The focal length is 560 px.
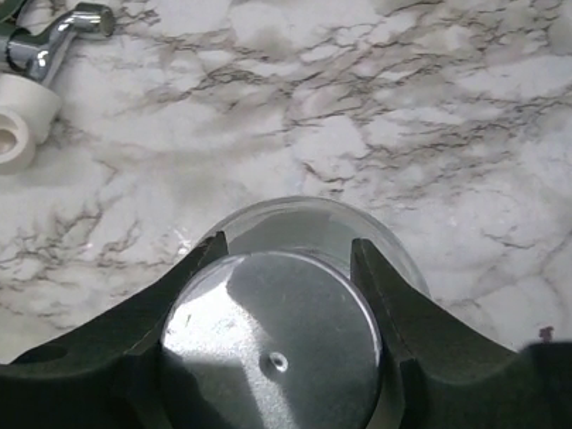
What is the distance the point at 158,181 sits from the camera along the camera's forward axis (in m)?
0.346

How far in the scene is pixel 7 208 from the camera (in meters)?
0.357

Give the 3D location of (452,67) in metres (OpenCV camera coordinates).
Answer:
(0.102, -0.091, 0.330)

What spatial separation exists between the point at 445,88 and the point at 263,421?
0.934ft

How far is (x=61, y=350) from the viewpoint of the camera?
7.8 centimetres

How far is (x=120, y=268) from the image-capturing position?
341 mm

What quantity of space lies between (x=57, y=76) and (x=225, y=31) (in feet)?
0.378

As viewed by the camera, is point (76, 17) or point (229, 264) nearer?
point (229, 264)

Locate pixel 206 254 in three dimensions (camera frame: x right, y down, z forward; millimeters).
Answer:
(-18, 9, 130)

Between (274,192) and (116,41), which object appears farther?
(116,41)

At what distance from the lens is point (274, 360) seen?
0.088 meters

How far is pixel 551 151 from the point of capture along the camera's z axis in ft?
1.034

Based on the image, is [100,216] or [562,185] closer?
[562,185]

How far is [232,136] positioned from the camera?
1.126ft

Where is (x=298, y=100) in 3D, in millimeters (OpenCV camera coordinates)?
(8, -71, 341)

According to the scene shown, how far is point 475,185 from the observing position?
1.045 ft

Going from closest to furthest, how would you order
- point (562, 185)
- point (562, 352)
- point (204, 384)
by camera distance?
point (562, 352) < point (204, 384) < point (562, 185)

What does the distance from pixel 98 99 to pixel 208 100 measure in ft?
0.240

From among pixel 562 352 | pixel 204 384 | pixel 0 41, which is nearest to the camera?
pixel 562 352

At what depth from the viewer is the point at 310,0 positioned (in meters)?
0.350

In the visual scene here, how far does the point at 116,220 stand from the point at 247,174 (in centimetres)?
8.6

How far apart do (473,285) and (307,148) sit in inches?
4.94

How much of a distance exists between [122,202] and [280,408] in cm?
28.1
